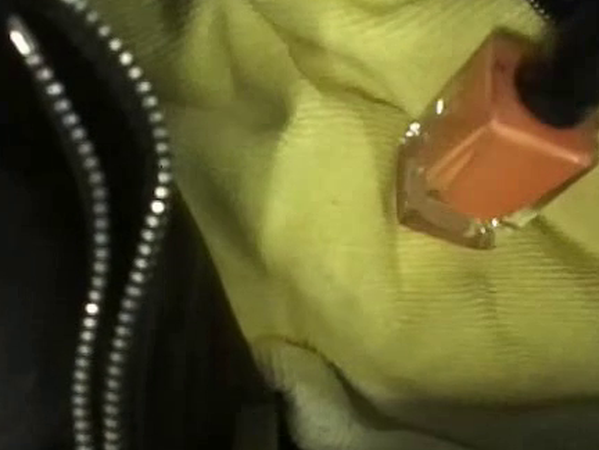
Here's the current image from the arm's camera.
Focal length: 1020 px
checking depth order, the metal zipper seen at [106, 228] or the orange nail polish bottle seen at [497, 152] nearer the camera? the metal zipper
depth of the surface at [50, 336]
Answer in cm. 14.6 centimeters
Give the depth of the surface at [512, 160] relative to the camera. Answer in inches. 8.5 inches
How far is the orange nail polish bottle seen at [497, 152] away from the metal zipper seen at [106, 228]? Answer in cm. 10.0 centimeters
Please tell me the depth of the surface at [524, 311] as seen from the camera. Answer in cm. 24.9 centimeters
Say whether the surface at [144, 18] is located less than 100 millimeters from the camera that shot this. no
